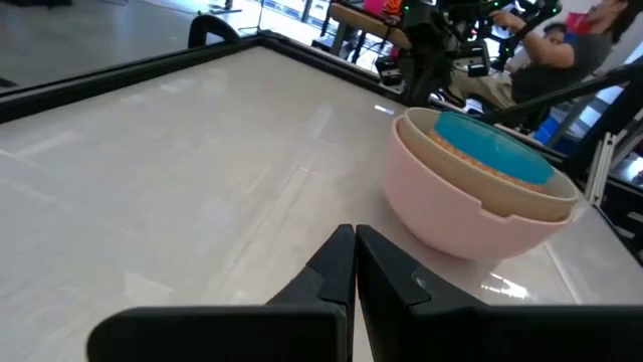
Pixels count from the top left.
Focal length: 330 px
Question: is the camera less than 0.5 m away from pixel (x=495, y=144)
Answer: yes

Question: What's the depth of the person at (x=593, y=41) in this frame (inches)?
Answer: 76.5

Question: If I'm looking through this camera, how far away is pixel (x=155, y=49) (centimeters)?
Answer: 275.8

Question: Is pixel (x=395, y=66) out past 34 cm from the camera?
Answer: yes

